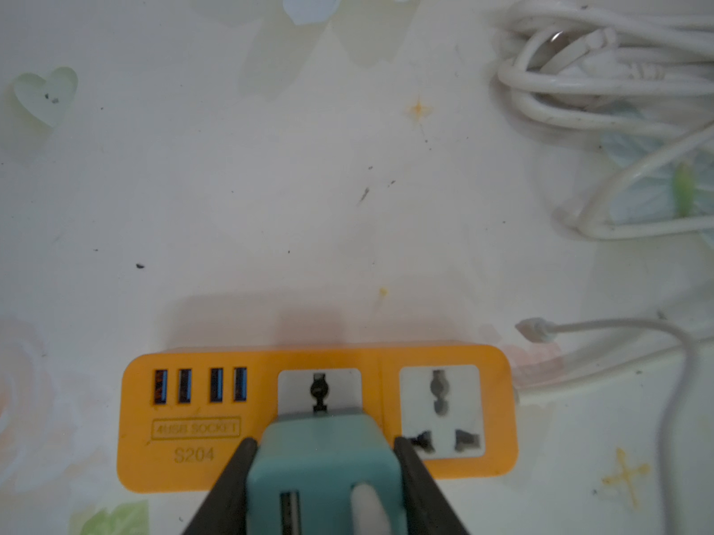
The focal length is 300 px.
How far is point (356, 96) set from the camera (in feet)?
0.568

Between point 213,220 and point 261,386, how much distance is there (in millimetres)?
85

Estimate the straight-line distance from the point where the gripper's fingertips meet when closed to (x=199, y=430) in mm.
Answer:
51

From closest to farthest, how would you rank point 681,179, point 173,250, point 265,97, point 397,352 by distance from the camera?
point 397,352 → point 173,250 → point 265,97 → point 681,179

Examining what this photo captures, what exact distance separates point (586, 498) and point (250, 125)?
24.7cm

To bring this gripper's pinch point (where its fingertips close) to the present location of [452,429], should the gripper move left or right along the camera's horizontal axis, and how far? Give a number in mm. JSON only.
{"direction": "right", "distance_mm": 47}

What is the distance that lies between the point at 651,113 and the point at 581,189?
0.185 ft

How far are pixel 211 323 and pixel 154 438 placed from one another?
0.168ft

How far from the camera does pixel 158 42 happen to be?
0.527 feet

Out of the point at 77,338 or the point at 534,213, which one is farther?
the point at 534,213

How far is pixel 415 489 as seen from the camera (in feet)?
0.238

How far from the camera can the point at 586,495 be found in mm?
157

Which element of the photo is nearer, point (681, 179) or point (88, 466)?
point (88, 466)

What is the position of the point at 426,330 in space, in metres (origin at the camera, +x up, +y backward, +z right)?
(-0.030, -0.157, 0.035)

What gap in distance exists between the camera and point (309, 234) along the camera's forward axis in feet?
0.512

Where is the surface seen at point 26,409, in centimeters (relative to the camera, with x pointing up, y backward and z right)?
(-6.2, -12.1, -15.4)

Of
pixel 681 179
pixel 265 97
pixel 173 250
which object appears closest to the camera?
pixel 173 250

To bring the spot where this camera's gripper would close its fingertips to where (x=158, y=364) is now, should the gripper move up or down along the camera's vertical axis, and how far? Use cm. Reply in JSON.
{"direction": "up", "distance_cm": 2.0}

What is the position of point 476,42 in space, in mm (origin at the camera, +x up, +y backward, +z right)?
(123, -190, 69)

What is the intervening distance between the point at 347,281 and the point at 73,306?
0.136 metres

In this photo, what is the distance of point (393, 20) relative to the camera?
7.27 inches

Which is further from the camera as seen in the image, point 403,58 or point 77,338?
point 403,58

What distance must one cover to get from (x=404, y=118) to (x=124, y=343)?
7.22 inches

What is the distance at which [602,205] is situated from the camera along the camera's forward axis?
0.578ft

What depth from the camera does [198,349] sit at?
13.7 cm

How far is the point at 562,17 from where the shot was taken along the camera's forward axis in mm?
172

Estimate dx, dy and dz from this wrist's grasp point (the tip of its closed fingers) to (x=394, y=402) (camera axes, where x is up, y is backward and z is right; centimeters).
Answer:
(0.5, -2.5, 2.4)
